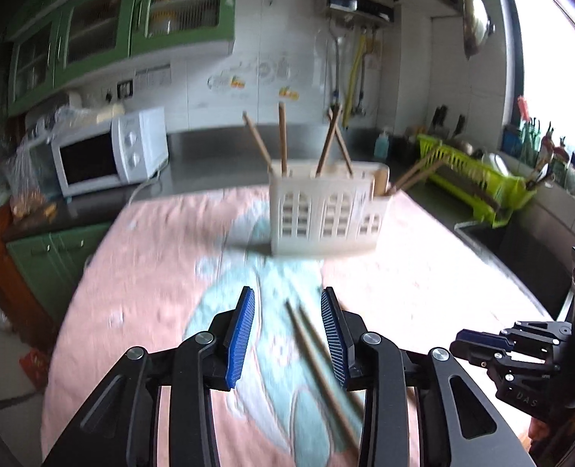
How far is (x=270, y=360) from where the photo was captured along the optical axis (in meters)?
0.234

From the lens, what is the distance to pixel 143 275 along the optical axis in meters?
0.326

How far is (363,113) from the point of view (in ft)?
3.545

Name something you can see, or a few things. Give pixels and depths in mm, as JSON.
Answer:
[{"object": "white holder", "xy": [326, 212], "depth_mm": 334}]

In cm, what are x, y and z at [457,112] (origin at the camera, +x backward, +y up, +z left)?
(-79.9, 58.3, -82.0)

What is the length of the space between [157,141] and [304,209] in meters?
0.763

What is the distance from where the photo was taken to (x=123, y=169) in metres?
0.632

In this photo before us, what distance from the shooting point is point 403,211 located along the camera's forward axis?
544mm

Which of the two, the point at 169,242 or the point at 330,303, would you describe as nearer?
the point at 330,303

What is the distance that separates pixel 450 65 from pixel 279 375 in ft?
4.516

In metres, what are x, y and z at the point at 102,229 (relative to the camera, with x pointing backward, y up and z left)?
(-0.561, 0.012, 0.569)

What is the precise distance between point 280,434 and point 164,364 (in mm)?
182

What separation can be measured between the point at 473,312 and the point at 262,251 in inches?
14.68

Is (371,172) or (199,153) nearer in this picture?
(371,172)

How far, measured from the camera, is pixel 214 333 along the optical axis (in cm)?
8.0

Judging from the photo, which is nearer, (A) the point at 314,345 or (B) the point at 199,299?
(A) the point at 314,345

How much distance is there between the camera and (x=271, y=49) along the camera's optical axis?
0.832 meters

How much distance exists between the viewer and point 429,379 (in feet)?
0.180
